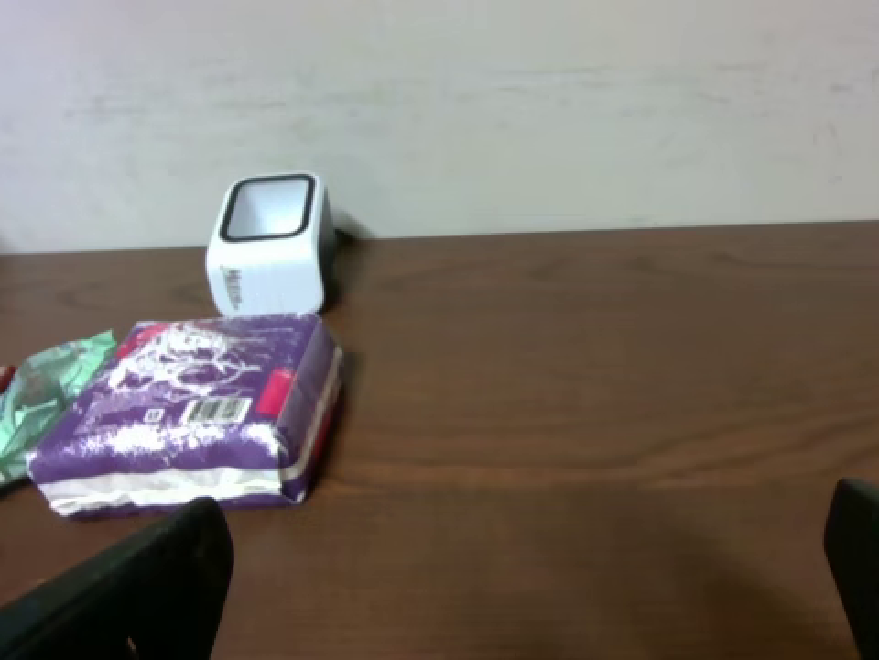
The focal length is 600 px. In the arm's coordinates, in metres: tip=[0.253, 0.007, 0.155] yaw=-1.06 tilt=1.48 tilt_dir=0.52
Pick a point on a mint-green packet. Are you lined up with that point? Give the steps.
Mint-green packet: at (50, 378)
Where the gripper would land if lowered vertically: below the image
Error right in the image ≈ -0.292 m
Error up in the image ≈ 0.229 m
Image right, in the arm's axes = (cos(yaw), sin(yaw)) = (cos(-1.06), sin(-1.06)) = (0.489, -0.872)
Image up, in the arm's axes = (-sin(yaw), cos(yaw)) = (0.872, 0.489)
Move = error right * image right + error up * image up = -0.292 * (0.489, -0.872) + 0.229 * (0.872, 0.489) = (0.057, 0.367) m
Target = tip + move = (0.253, 0.007) + (0.057, 0.367) = (0.310, 0.374) m
Length of the move = sqrt(0.057^2 + 0.367^2) = 0.371 m
Lined up (within 0.02 m)? 0.371 >= 0.02, so no
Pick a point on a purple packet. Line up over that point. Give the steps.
Purple packet: at (196, 420)
Where the gripper would land if lowered vertically: below the image
Error right in the image ≈ -0.166 m
Error up in the image ≈ 0.168 m
Image right, in the arm's axes = (cos(yaw), sin(yaw)) = (cos(-1.06), sin(-1.06)) = (0.489, -0.872)
Image up, in the arm's axes = (-sin(yaw), cos(yaw)) = (0.872, 0.489)
Move = error right * image right + error up * image up = -0.166 * (0.489, -0.872) + 0.168 * (0.872, 0.489) = (0.065, 0.227) m
Target = tip + move = (0.253, 0.007) + (0.065, 0.227) = (0.318, 0.234) m
Length of the move = sqrt(0.065^2 + 0.227^2) = 0.236 m
Lined up already (within 0.02 m)? 0.236 >= 0.02, so no
